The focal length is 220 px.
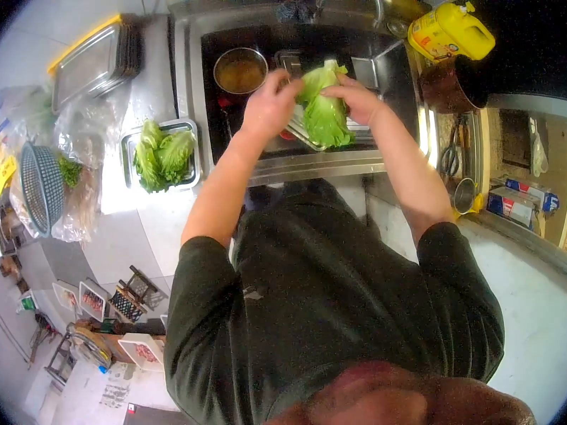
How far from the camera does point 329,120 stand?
365mm

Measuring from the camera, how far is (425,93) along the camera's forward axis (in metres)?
0.543

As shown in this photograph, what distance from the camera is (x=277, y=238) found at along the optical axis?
0.386m

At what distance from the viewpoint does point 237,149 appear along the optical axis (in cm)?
35.5

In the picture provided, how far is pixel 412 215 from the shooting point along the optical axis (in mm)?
330

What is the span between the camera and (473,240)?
1.782ft

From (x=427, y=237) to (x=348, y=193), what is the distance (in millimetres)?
1201

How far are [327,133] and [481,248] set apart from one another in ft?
2.237

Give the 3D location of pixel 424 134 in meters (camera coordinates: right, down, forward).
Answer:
(0.466, -0.264, 0.584)

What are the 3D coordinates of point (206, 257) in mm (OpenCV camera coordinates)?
(-103, 61, 278)

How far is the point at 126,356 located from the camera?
3.872 feet

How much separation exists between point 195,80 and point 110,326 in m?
2.097

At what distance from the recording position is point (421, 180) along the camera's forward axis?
0.317 m

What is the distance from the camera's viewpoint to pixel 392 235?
1.175 meters

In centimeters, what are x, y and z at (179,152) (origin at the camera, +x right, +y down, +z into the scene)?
(-25.5, -15.0, 48.3)
